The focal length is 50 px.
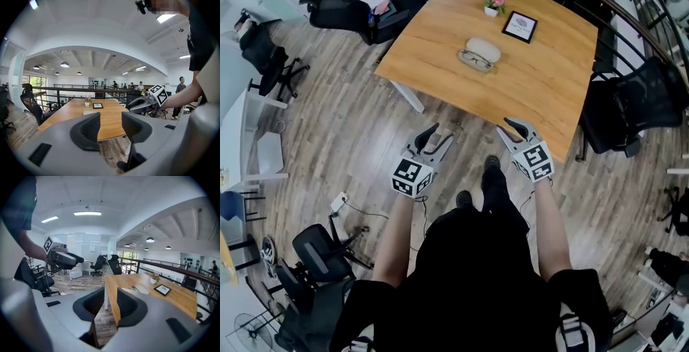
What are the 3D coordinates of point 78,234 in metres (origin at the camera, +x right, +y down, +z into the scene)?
(-1.997, -1.766, 2.651)

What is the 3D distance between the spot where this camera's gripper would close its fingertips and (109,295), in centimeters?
35.4

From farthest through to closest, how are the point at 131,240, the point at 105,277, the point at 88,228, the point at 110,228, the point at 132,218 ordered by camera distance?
1. the point at 131,240
2. the point at 110,228
3. the point at 88,228
4. the point at 132,218
5. the point at 105,277

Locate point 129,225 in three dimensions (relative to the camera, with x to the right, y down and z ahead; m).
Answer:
(0.755, -1.602, 1.841)

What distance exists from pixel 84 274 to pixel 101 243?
248.5 cm

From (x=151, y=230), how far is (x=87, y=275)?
18.959 ft

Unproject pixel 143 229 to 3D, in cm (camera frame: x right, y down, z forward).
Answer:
(274.9, -279.4, 350.8)

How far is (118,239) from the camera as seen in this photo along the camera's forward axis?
3.23 meters

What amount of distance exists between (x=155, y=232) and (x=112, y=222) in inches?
151.02

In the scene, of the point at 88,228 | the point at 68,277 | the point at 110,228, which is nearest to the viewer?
the point at 68,277

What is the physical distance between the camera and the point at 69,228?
240.4 centimetres

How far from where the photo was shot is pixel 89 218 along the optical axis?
255.5 centimetres

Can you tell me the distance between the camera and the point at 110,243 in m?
3.64

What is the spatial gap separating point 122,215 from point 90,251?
2.87 metres

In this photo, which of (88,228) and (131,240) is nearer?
(88,228)

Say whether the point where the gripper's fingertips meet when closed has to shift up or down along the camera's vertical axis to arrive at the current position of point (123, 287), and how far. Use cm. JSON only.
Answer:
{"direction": "down", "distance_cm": 20.2}

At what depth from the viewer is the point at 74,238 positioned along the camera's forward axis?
2634mm

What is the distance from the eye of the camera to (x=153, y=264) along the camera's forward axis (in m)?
0.98

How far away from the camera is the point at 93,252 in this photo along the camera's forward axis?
3.06 meters

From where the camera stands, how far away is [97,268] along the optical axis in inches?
99.72

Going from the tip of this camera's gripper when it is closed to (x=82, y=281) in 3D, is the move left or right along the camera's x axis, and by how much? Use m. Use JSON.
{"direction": "left", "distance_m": 1.111}

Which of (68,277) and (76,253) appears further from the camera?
(76,253)

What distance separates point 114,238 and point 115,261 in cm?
218.9

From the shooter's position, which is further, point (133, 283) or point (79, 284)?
point (79, 284)

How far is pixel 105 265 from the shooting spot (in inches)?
199.01

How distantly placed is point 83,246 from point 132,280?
318.5cm

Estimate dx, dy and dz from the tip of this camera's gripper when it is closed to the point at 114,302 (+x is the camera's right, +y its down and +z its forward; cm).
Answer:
(3.2, 22.6, 20.8)
